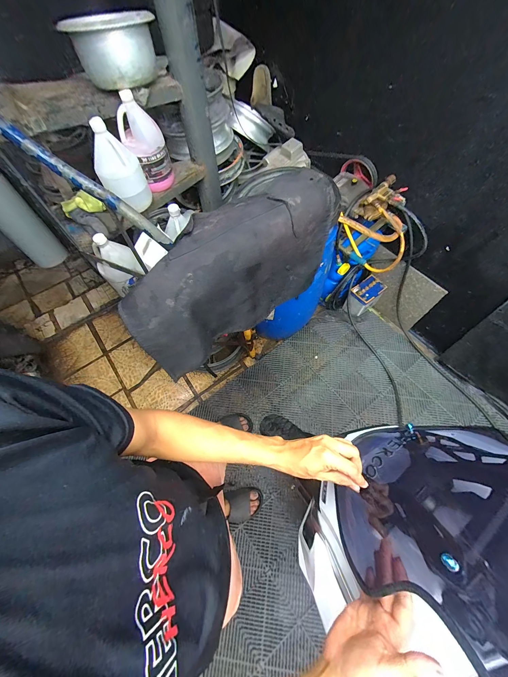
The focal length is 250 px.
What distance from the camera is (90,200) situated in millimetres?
880

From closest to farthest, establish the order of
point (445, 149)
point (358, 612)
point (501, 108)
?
point (358, 612) → point (501, 108) → point (445, 149)

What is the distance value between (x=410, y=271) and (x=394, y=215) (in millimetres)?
413

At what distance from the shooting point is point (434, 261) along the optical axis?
1.229m

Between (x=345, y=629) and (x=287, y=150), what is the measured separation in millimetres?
1565

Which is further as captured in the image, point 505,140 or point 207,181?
point 207,181

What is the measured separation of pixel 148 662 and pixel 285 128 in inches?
70.27

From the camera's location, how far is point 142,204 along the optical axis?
0.996 meters

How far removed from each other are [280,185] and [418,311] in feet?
4.047

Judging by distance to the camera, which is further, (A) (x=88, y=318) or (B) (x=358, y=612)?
(A) (x=88, y=318)

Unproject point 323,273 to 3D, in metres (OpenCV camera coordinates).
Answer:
(0.297, -0.278, 1.087)

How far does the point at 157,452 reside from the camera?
0.400 meters

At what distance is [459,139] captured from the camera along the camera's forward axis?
0.968 m

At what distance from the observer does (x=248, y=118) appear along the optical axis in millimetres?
1264

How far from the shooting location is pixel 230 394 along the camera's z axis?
1.429m

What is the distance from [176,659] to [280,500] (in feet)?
3.659

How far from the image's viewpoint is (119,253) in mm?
940

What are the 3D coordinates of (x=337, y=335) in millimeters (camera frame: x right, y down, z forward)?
(515, -18, 1573)

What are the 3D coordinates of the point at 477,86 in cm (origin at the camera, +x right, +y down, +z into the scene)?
(77.1, -87.0, 87.8)

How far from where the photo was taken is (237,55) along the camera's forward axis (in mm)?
1303

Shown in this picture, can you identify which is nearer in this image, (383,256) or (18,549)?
(18,549)

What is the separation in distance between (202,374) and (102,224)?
0.867 m

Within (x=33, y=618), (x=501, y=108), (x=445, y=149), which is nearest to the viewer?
(x=33, y=618)
